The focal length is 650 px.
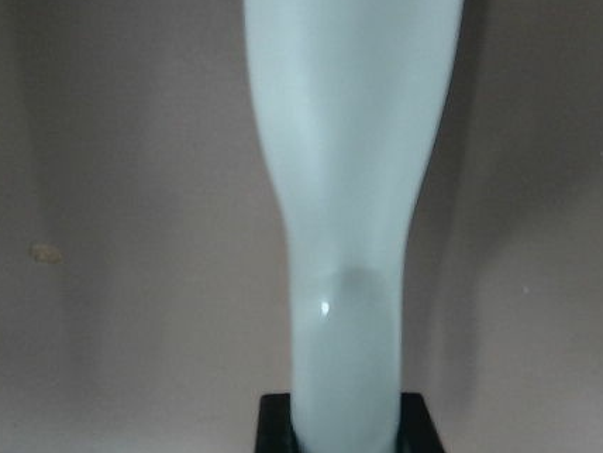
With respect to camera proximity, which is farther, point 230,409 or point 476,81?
point 230,409

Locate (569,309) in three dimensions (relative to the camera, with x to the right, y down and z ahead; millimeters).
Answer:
(89, 27, 217)

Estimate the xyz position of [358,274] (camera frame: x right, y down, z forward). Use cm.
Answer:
(1.2, 1.0, 13.3)

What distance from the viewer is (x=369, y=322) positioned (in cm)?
13.5

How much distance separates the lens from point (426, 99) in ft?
0.42

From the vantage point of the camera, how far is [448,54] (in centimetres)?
13.2

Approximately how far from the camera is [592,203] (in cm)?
19.6

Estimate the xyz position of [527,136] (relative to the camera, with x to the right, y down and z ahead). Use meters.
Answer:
(0.064, -0.026, 0.185)

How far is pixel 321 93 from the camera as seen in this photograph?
0.12 m

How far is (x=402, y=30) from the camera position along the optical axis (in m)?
0.12

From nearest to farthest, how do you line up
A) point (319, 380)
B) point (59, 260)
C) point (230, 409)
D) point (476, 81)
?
1. point (319, 380)
2. point (476, 81)
3. point (59, 260)
4. point (230, 409)

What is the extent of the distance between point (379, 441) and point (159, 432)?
5.16 inches

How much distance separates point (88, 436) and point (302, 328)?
146 mm

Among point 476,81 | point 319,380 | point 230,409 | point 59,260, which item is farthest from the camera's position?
point 230,409

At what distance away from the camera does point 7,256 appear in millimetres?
204

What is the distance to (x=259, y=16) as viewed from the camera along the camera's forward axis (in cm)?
12.7

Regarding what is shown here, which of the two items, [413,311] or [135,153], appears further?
[413,311]

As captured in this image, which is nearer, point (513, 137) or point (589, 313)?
point (513, 137)

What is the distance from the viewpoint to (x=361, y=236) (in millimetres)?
132

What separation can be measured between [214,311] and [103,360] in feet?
0.15

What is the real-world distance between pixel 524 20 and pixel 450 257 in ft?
0.24

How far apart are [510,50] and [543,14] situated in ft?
0.04

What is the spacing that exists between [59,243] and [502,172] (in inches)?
5.33
